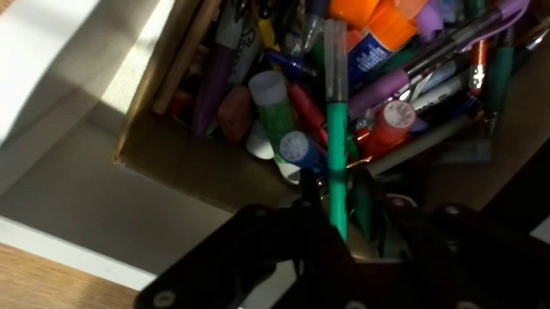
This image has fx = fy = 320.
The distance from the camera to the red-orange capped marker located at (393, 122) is 0.175 metres.
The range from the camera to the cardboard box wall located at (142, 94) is 0.128 metres.
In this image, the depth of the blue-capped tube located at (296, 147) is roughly 0.166 metres.
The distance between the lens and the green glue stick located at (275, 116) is 0.175 metres.
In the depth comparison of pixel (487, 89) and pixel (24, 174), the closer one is pixel (24, 174).
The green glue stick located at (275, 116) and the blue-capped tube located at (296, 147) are 0.023 metres apart.
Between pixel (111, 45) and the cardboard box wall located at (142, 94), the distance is 0.050 metres.
